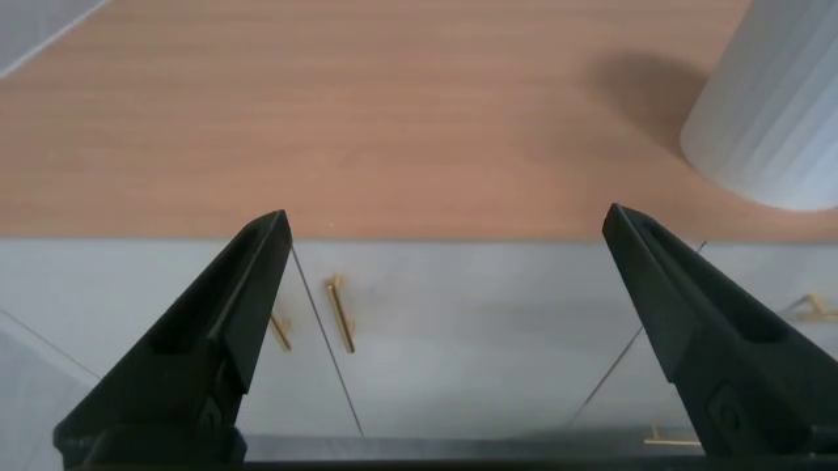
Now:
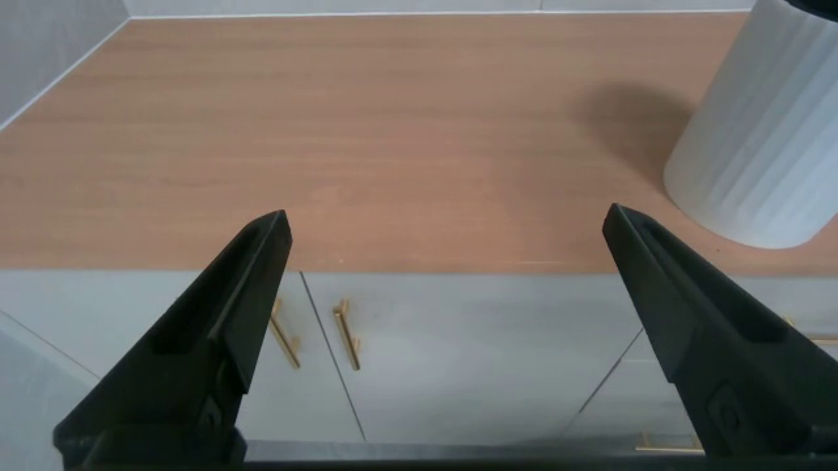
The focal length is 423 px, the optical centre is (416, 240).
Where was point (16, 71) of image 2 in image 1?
out of view
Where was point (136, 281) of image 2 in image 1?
[110, 250]
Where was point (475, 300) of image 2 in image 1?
[479, 272]
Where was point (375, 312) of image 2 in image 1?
[370, 287]
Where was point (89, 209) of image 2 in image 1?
[61, 175]
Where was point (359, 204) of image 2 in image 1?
[352, 169]
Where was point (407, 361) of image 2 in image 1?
[406, 345]
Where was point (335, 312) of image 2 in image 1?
[327, 285]
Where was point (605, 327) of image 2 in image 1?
[617, 305]
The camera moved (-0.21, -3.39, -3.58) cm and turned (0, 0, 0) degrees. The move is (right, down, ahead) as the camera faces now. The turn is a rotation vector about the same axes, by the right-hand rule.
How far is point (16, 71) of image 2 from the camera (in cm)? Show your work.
Same point in image 1: out of view, so can't triangulate
Depth by eye ≈ 60.2 cm
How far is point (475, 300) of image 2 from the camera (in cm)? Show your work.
Same point in image 1: (479, 272)
Lens distortion: small
Without the rotation = (479, 272) rotated by (0, 0, 0) degrees = (479, 272)
Shift in y = 272 − 300 = -28 px
Pixels from centre = 272 − 240 = 32 px
Depth = (focal length × move down − pixels from centre × move ahead) ÷ shift = (423 × (-3.39) − 32 × (-3.58)) ÷ (-28) = (-1433.97 − (-114.56)) ÷ (-28) = -1319.41 ÷ (-28) = 47.1 cm
